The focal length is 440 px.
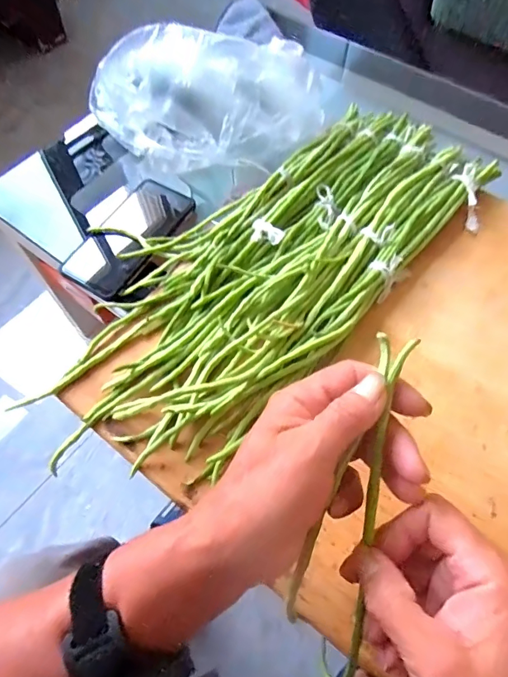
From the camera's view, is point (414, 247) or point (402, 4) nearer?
point (414, 247)

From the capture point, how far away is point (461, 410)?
16.04 inches

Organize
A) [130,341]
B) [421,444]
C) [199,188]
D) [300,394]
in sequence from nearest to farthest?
[300,394]
[421,444]
[130,341]
[199,188]

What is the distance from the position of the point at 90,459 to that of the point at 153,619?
2.225 feet

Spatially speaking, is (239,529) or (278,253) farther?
(278,253)

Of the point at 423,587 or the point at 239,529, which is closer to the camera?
the point at 239,529

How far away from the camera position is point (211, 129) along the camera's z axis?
56.2 cm

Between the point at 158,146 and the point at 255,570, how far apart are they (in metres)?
0.49

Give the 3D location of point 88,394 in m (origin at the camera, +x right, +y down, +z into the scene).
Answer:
(-0.159, 0.054, 0.420)

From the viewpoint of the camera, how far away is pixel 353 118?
0.56 m

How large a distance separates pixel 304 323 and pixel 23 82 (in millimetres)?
1416

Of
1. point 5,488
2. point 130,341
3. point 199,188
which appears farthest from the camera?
point 5,488

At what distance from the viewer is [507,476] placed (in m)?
0.38

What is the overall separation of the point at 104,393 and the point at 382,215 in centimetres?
34.7

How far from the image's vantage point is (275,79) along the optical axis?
52.3 cm

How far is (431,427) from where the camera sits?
40.2 cm

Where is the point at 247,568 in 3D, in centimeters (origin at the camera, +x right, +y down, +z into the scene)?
(-0.3, 12.1, 23.0)

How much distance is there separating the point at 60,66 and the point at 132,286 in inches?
52.31

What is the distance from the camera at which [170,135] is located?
565 millimetres

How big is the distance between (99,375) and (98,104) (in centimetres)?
40.1

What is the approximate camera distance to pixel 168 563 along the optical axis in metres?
0.22

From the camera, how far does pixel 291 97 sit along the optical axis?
21.26 inches

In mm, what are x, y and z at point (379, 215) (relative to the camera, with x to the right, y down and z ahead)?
(138, -136, 483)
